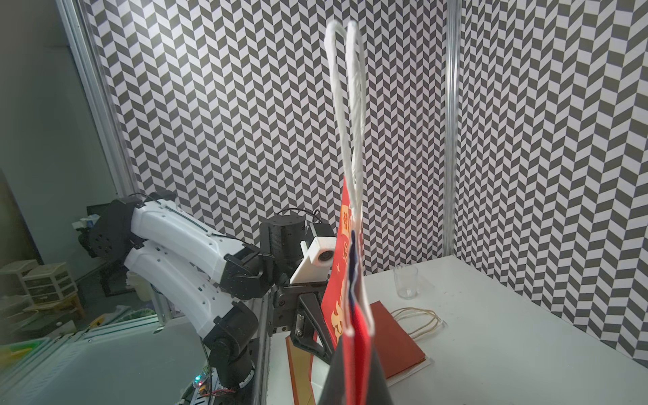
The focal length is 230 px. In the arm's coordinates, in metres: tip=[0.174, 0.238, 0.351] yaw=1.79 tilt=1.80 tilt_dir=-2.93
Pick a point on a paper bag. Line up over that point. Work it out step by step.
Paper bag: pixel (355, 326)
Spot straight below the gripper: (350, 342)
Gap right in the image ≈ 0.002 m
Gap up in the image ≈ -0.016 m, after correcting for the viewing angle (in raw pixels, the point is above the landing spot)
Image right, in the arm's axes = (cos(yaw), sin(yaw)) = (cos(1.79), sin(1.79)) = (-0.217, 0.976)
Image up, in the arm's axes = (-sin(yaw), cos(yaw)) = (-0.976, -0.217)
Move = gap right · image right + gap up · image up = 0.002 · (-0.217, 0.976) + (-0.016) · (-0.976, -0.217) = (0.015, 0.005) m
Goal = tip + move = (0.174, 0.238) + (0.015, 0.005) = (0.189, 0.243) m
Length of the move = √(0.015² + 0.005²) = 0.016 m
Lined up before the move (within 0.02 m)? 0.016 < 0.02, so yes
